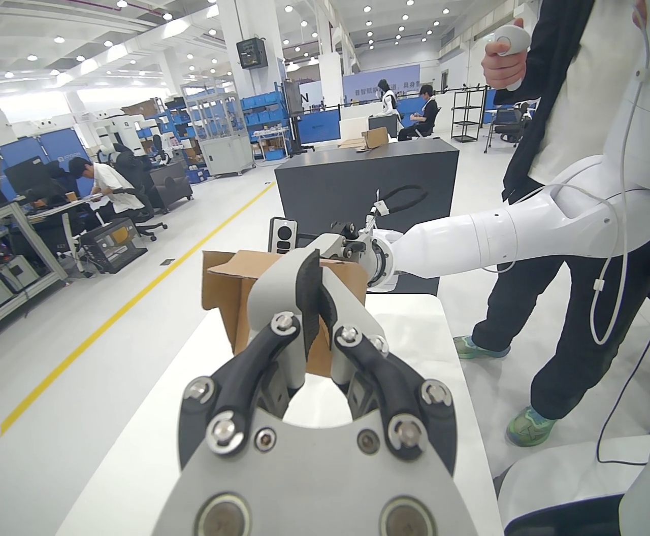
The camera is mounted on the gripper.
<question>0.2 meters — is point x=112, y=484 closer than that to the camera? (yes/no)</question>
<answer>No</answer>
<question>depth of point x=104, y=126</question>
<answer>3.199 meters</answer>
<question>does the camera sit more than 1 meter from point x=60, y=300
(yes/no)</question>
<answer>Yes</answer>
